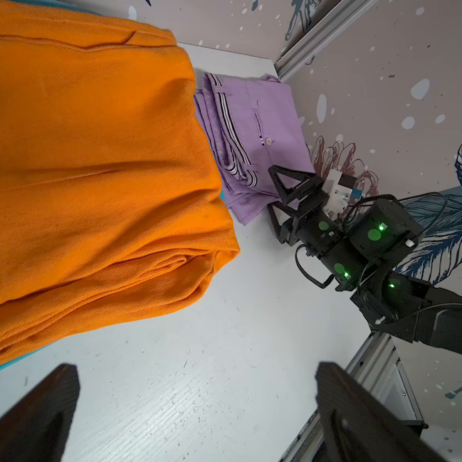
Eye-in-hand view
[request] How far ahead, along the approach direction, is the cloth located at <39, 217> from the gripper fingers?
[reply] Depth-wise, along the approach, the cloth located at <39, 217> lies in front of the fingers by 122mm.
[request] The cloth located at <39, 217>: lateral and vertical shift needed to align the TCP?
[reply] The horizontal and vertical correction to target the cloth located at <39, 217> is 125mm left and 2mm up.
